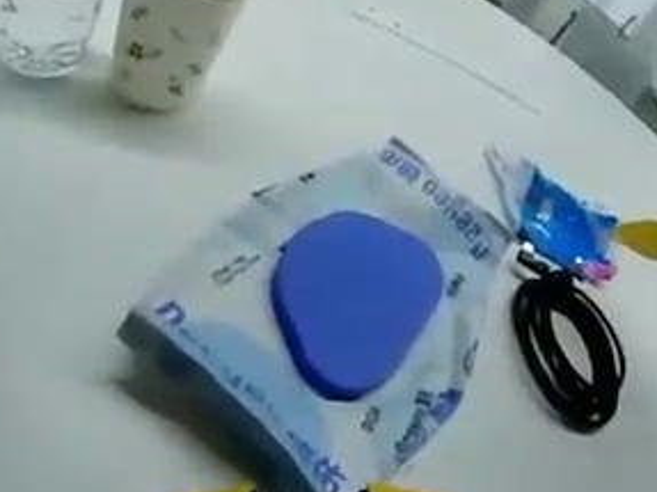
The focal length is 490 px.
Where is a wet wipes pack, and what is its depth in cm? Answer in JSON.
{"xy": [330, 355], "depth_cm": 19.5}
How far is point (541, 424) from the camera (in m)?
0.243
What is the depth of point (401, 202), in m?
0.273
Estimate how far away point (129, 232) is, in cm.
19.8
